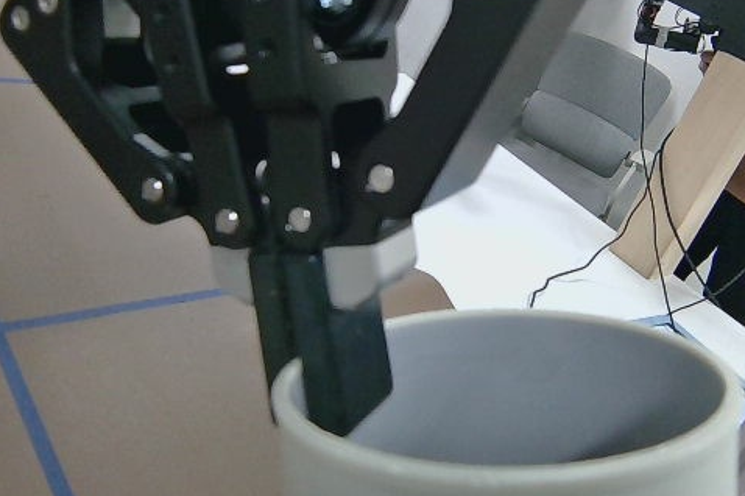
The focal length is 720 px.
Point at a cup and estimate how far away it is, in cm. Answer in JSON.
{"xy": [530, 429], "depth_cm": 17.4}
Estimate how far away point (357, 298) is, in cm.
14.5
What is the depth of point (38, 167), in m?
0.698
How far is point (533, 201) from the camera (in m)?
1.376
